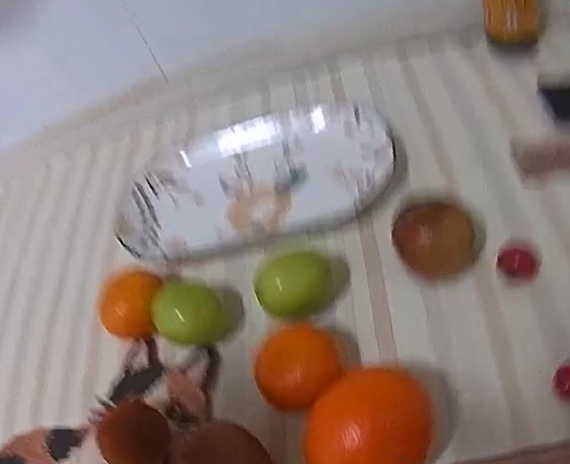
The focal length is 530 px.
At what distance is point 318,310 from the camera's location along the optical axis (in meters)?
0.418

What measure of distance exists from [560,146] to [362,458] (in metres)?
0.351

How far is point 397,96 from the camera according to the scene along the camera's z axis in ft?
1.836

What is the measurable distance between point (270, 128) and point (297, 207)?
111 millimetres

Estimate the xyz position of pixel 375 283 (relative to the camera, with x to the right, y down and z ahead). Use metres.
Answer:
(0.072, 0.041, 0.418)

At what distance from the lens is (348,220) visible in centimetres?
46.6

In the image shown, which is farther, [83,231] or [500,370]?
[83,231]

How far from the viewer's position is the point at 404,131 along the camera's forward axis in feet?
1.708

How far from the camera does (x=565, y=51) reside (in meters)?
0.540

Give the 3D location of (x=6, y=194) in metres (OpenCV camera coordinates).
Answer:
(-0.408, -0.070, 0.708)

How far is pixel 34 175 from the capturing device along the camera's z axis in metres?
0.707

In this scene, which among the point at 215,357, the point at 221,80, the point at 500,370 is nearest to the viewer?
the point at 500,370

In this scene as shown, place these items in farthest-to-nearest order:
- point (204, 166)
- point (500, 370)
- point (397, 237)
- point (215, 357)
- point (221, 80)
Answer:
1. point (221, 80)
2. point (204, 166)
3. point (215, 357)
4. point (397, 237)
5. point (500, 370)

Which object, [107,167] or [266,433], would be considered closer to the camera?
[266,433]

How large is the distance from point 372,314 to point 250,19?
0.385m

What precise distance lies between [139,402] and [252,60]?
0.424 metres

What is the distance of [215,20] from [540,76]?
0.370m

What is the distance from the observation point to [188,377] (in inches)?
16.41

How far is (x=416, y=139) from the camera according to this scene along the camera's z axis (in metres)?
0.509

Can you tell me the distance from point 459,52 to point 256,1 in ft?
0.792

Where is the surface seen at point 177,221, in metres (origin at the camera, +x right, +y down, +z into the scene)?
(-0.108, -0.012, 0.527)

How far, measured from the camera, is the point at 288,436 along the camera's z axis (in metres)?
0.358

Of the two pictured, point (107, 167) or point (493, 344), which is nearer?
point (493, 344)
